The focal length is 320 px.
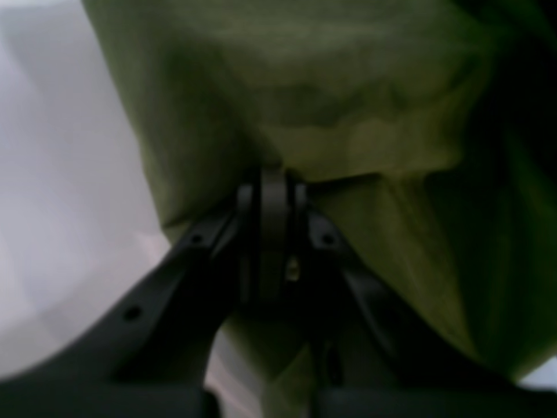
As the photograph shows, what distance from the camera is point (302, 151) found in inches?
4.64

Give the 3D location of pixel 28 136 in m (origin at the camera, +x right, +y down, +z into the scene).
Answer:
(-0.084, -0.024, 0.102)

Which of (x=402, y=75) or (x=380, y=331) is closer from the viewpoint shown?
(x=380, y=331)

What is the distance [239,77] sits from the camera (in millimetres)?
111

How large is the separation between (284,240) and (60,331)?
0.262 ft

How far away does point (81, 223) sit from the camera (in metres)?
0.105

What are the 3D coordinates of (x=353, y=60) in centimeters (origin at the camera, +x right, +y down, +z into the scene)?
(3.0, -6.0, 12.9)

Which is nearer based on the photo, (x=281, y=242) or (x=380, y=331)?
(x=380, y=331)

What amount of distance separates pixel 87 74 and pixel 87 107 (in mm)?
11

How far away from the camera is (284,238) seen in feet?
0.313

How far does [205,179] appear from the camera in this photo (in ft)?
0.362

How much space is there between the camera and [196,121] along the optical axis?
0.109 m

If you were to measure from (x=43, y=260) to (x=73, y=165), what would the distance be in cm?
3.4

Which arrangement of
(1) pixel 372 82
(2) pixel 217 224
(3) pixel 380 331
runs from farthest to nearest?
(1) pixel 372 82 > (2) pixel 217 224 > (3) pixel 380 331

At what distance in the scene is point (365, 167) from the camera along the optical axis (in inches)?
5.08

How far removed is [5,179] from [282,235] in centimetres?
9.3

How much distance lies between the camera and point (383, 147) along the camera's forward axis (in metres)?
0.130

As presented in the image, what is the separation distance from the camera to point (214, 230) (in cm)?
8.8

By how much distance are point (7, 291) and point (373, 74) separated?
0.503 ft

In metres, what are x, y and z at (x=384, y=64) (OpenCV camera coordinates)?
(0.043, -0.058, 0.129)

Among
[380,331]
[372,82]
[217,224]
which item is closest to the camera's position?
[380,331]

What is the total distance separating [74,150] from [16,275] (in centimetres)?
4.5

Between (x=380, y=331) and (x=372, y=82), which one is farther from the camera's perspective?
(x=372, y=82)
